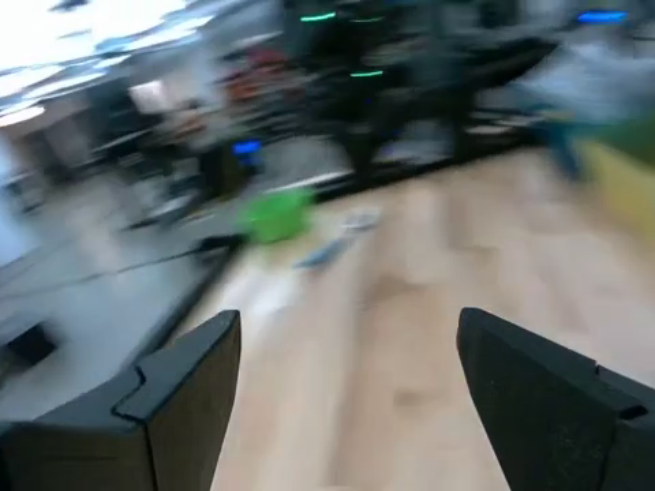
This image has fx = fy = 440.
farther one between the spot at pixel (x=40, y=122) and the spot at pixel (x=580, y=388): the spot at pixel (x=40, y=122)
estimated depth of the spot at pixel (x=2, y=218): 4.2 m
real distance the spot at pixel (x=10, y=132) to the spot at pixel (x=40, y=122): 0.3 m
range the spot at pixel (x=580, y=388) to the spot at pixel (x=2, y=218): 5.3 m
